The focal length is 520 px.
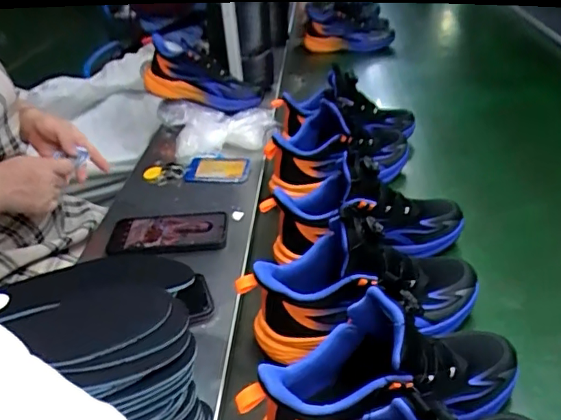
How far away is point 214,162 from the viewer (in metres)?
0.963

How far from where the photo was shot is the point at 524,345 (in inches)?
23.01

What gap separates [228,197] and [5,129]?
340mm

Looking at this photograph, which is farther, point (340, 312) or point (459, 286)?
point (459, 286)

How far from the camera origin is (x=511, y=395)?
0.510m

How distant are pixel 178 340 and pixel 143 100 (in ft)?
3.300

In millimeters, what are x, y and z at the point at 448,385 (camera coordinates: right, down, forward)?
(152, 159, 463)

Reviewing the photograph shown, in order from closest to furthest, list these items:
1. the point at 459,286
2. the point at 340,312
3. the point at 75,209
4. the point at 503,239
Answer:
the point at 340,312
the point at 459,286
the point at 503,239
the point at 75,209

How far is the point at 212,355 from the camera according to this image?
0.581m

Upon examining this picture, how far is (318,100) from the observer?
0.887 metres

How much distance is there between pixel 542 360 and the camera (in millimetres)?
567

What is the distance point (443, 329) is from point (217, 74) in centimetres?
81.4

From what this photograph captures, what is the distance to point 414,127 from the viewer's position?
110.0 cm

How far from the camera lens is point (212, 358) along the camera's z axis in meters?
0.578

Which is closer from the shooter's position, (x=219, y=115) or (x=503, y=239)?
(x=503, y=239)

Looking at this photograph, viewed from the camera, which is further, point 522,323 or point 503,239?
point 503,239

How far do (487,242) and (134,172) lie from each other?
0.777m

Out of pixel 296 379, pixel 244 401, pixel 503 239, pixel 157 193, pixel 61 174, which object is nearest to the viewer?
pixel 244 401

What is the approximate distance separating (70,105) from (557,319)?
1253mm

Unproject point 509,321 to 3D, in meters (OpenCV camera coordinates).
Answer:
(0.275, 0.135, 0.611)

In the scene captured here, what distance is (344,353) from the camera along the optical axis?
1.644 feet

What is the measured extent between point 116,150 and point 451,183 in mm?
793

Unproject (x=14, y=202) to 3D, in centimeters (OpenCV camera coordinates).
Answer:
(-35.0, -1.0, 70.1)
